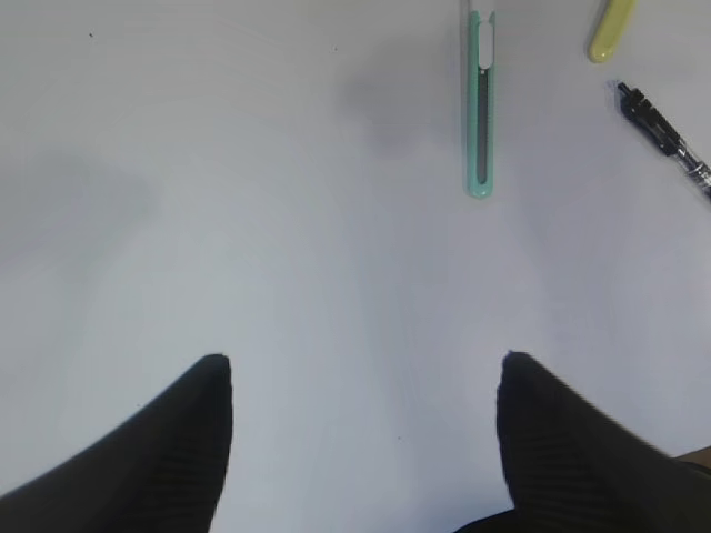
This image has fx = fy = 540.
From the gripper's perspective, how far above or below its aim is the green knife at 479,111? Use m.

up by 0.030 metres

Is the target, the green knife at 479,111, left or right of where the fingers are?

right

How far does the hand have to reach forward to get level with the green knife at 479,111? Use m.

0.252 metres

